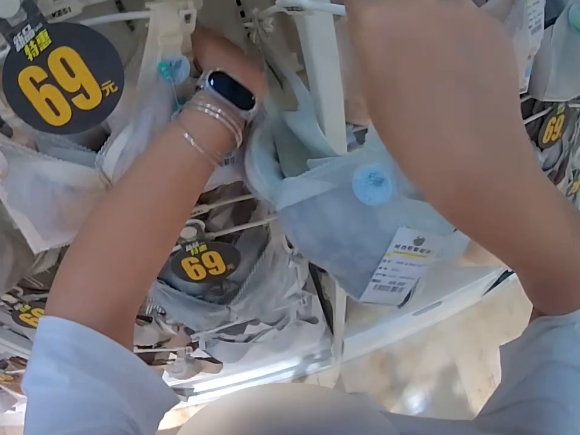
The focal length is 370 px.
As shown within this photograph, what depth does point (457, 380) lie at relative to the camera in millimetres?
1324

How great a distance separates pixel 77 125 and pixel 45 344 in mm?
179

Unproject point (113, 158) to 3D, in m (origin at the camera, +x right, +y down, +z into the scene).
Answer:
(-0.156, -0.054, 0.300)

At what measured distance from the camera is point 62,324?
0.718ft

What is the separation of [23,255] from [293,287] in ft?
1.539

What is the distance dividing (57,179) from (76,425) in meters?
0.213

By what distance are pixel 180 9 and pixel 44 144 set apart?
7.97 inches

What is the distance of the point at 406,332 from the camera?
139.7 cm

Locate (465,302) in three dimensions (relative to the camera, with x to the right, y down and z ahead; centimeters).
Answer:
(69.1, 31.4, 128.6)

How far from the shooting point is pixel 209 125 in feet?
0.962

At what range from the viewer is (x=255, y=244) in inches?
22.45

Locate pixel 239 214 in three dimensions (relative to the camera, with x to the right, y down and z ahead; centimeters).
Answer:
(-8.6, -0.5, 63.1)

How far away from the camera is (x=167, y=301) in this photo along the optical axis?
0.538 meters

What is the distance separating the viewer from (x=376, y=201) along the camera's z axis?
260 millimetres

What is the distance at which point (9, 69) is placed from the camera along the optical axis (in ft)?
0.657

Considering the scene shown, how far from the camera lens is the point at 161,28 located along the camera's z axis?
264 mm
